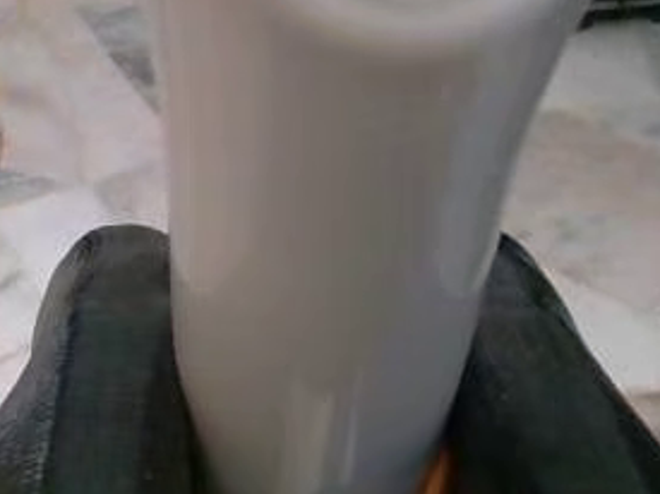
1. The spot at (169, 454) — depth, in m? Leave out the unit.
0.065
2. Depth reading at the spot at (363, 418), in m? Leave out the unit.
0.064
3. distance camera the spot at (656, 456)
Answer in m. Leave out the unit.
0.068
4. Can you tell how far the spot at (442, 408) is from the camera, in m? Leave out the unit.
0.068
